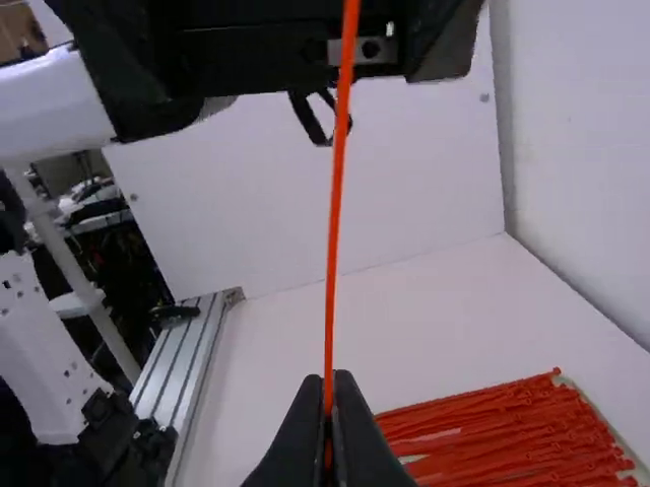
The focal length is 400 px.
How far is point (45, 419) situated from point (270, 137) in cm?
56.9

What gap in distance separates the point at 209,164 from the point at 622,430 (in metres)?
0.76

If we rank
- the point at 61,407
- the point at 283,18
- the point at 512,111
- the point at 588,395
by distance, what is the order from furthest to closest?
the point at 512,111 > the point at 588,395 > the point at 61,407 > the point at 283,18

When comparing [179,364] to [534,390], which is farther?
[179,364]

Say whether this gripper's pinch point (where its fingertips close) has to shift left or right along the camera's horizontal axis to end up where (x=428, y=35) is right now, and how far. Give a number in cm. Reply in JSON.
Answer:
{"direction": "right", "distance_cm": 2.3}

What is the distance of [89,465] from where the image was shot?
39.7cm

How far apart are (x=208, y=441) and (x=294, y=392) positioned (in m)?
0.14

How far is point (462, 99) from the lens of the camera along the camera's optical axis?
77.5 centimetres

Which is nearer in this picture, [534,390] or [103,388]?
[103,388]

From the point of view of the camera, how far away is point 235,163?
0.79 metres

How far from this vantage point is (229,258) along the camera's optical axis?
876mm

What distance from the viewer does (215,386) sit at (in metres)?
0.69

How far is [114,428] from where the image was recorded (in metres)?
0.43

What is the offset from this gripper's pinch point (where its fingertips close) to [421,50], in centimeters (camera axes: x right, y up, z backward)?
(2.4, 8.5, -0.6)

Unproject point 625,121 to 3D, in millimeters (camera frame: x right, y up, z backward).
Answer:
(389, 166, -513)

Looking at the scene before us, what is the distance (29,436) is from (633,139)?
2.513ft

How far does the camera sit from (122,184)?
0.79m

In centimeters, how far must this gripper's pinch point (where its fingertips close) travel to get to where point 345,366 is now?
58.4

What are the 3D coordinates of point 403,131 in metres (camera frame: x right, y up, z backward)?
(0.153, 0.232, -0.789)

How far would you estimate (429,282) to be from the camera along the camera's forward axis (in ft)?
2.63

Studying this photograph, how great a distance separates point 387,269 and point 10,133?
738 mm

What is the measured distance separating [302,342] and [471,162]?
1.651ft

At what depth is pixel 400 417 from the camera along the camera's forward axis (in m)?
0.54

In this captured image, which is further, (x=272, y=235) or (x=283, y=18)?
(x=272, y=235)

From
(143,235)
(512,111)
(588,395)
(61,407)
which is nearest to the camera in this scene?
(61,407)

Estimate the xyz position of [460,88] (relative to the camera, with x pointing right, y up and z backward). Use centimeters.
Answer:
(25.8, 30.7, -76.3)

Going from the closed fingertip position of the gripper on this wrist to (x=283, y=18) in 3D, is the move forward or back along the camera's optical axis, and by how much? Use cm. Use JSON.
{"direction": "forward", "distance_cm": 3.1}
